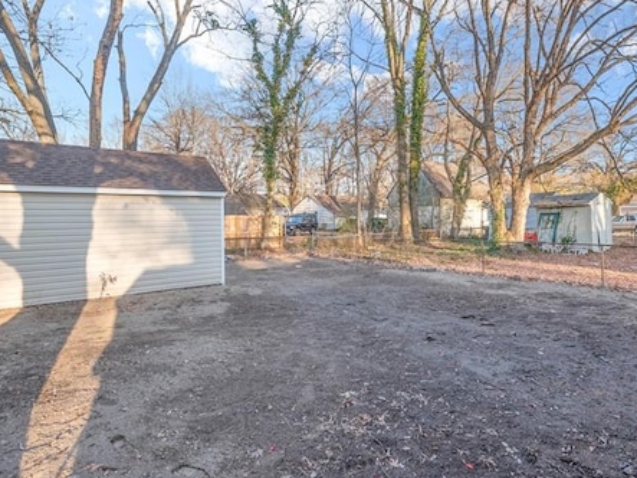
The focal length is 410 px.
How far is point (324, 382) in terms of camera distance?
164 inches

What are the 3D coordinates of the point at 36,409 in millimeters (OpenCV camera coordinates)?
(-2415, 1463, 3906)

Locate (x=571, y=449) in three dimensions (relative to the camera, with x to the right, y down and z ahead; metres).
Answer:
(1.73, 1.43, 2.70)

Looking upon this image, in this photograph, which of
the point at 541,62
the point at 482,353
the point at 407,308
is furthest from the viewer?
the point at 541,62

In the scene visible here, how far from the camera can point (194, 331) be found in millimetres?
6384

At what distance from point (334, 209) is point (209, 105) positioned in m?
19.1

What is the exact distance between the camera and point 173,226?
393 inches

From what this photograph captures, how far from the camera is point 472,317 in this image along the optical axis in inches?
257

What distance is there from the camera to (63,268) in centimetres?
877

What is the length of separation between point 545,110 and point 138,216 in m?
13.7

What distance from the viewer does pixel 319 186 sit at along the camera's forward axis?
129 ft

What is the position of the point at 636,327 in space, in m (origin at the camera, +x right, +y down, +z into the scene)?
(4.56, 1.26, 5.49)

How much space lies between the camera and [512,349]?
489 centimetres

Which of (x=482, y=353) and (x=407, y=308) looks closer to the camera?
(x=482, y=353)

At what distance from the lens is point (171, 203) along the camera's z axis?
32.6ft

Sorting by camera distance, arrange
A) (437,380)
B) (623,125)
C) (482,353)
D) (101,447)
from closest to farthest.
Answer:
1. (101,447)
2. (437,380)
3. (482,353)
4. (623,125)

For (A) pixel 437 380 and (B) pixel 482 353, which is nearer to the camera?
(A) pixel 437 380

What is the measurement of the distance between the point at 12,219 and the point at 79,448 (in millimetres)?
6669

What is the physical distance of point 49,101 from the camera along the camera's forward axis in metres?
14.3

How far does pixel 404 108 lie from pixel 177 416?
18126mm

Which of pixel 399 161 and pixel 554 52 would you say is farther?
pixel 399 161

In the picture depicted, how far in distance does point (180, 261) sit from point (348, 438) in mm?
7899

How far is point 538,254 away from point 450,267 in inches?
195
